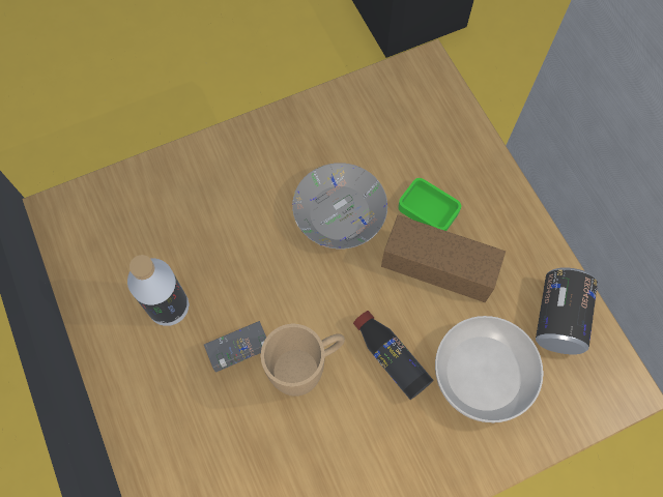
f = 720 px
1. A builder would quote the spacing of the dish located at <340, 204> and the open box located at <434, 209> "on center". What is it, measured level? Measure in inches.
6 in
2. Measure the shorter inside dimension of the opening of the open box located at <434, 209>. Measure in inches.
2 in
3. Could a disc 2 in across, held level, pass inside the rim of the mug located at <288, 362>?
Yes
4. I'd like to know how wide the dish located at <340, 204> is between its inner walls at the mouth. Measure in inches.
6 in
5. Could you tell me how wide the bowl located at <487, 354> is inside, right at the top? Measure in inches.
6 in
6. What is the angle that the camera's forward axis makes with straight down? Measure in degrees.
22 degrees
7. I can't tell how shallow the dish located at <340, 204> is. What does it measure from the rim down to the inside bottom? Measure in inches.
1 in
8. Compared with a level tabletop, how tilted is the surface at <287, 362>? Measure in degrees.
0 degrees
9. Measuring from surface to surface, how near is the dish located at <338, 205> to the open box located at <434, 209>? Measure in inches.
1 in
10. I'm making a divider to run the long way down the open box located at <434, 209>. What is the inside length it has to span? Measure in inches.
3 in
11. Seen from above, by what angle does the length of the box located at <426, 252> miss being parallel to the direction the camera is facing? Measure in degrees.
70 degrees
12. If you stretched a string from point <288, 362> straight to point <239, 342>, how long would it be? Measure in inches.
3 in
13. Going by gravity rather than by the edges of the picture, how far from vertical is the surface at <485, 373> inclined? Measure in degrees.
90 degrees
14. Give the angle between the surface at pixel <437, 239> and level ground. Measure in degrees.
0 degrees
